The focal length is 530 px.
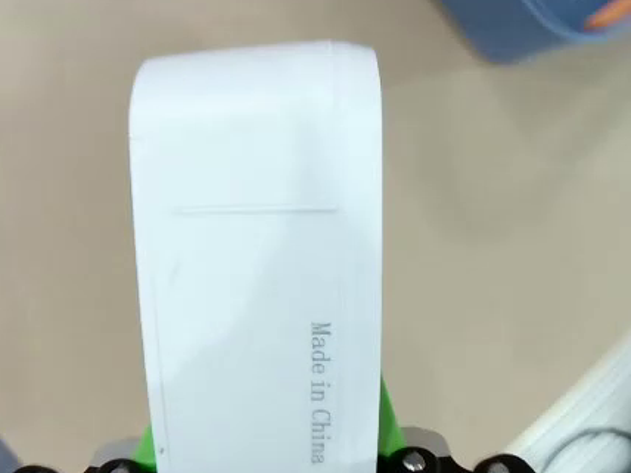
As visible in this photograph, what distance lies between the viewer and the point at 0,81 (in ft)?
0.978

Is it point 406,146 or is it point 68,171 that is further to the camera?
point 406,146

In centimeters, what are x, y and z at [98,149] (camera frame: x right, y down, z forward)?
(-13.5, -5.5, 31.2)

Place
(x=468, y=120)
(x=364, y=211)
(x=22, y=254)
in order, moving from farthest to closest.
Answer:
(x=468, y=120), (x=22, y=254), (x=364, y=211)

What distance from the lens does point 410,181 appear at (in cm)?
34.5

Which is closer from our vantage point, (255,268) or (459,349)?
(255,268)

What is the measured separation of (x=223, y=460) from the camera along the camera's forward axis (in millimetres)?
104

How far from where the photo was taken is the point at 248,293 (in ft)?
0.325

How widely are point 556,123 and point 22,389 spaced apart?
42.0 cm

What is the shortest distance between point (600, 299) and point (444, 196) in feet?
0.523

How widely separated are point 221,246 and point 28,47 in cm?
29.2

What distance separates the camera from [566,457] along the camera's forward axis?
54.9 centimetres

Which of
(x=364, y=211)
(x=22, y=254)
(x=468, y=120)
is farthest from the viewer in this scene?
(x=468, y=120)

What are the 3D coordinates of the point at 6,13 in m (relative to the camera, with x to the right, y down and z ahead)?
(-0.203, -0.152, 0.295)

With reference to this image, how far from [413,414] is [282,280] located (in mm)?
292

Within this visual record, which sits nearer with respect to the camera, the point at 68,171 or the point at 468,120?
the point at 68,171

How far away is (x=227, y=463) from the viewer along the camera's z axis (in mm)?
104

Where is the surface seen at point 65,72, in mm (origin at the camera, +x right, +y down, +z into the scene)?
(-158, -107, 305)

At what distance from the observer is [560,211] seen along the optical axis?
0.367 m

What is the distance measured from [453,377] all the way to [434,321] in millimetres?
45

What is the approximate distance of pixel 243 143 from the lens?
0.095m

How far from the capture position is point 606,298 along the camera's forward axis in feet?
1.242

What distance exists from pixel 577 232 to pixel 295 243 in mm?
338
